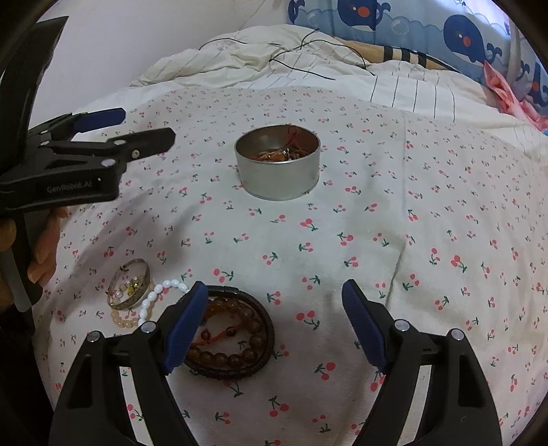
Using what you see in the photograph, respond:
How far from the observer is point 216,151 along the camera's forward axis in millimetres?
303

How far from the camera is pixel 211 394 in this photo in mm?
115

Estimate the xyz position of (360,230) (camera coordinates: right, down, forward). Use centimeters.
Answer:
(7.8, 0.0, 18.2)

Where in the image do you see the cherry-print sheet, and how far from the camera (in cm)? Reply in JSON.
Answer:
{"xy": [411, 240], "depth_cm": 15.5}

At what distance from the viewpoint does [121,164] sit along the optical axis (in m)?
0.082

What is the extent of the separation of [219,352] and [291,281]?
8.1cm

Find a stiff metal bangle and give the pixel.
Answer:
(130, 284)

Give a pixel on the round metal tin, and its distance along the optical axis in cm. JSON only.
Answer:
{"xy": [277, 171], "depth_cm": 20.5}

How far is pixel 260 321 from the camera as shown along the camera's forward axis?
0.147m

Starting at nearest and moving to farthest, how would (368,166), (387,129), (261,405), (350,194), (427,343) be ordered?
(427,343) → (261,405) → (350,194) → (368,166) → (387,129)

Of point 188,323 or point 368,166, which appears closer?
point 188,323

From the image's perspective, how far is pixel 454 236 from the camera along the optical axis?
0.500 feet

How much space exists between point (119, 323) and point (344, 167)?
31.2 cm

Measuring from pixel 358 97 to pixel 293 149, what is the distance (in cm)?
29.9

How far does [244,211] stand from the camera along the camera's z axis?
0.713 feet

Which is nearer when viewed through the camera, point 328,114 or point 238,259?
point 238,259

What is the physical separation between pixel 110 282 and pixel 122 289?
0.082ft

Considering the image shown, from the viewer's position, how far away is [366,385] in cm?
10.3

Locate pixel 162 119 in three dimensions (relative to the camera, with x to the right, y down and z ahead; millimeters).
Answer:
(-271, -266, 405)

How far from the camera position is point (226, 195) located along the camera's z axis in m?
0.239

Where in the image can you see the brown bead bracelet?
(237, 338)
